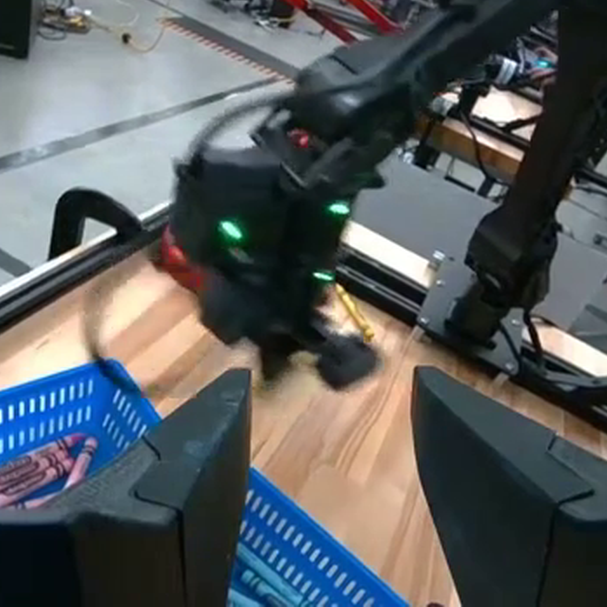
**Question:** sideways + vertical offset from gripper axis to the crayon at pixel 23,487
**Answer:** 7.0 inches left, 7.2 inches down.

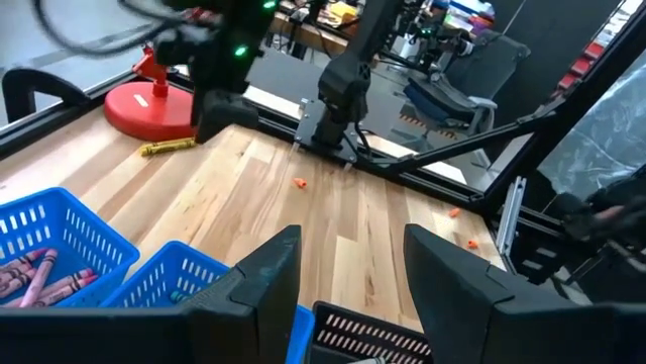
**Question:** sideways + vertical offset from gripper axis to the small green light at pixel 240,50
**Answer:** 4.2 inches left, 2.8 inches up.

